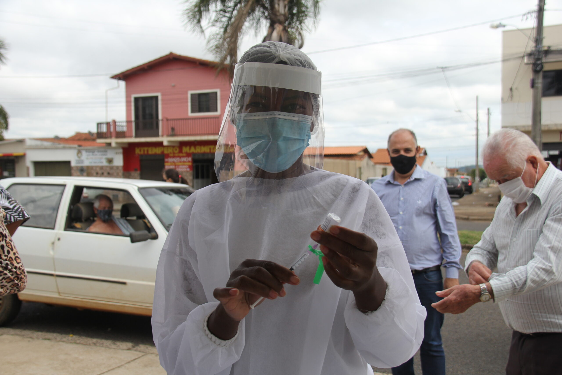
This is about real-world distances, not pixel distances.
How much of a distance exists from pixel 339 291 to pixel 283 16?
10596mm

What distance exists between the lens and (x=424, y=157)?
52.0 meters

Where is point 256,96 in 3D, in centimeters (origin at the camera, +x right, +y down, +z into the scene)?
(-8, -29, 128)

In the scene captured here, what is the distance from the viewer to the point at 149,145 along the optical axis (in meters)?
23.0

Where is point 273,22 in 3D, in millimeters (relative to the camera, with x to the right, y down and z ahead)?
(-204, -4332, 10625)

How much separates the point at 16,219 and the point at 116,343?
2313mm

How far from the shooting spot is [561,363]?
6.59 feet

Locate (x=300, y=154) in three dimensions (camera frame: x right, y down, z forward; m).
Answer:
(0.06, -0.11, 1.35)

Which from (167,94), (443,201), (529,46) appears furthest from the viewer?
(167,94)

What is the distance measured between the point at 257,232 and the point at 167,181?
690 centimetres

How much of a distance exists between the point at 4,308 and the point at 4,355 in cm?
110

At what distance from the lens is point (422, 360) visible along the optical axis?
3.10 m

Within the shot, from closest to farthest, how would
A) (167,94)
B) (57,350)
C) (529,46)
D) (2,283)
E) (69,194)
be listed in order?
(2,283) → (57,350) → (69,194) → (529,46) → (167,94)

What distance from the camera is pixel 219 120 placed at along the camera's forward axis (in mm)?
20578

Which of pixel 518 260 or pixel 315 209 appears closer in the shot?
pixel 315 209

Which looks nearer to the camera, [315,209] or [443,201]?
[315,209]

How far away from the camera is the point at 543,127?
54.3ft

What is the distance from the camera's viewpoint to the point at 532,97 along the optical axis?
11.9 m

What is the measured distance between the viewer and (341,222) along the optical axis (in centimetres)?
123

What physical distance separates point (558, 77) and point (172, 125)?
18183 mm

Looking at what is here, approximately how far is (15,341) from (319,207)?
4.38 meters

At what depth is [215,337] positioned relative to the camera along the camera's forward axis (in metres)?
1.16

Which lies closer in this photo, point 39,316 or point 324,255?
point 324,255
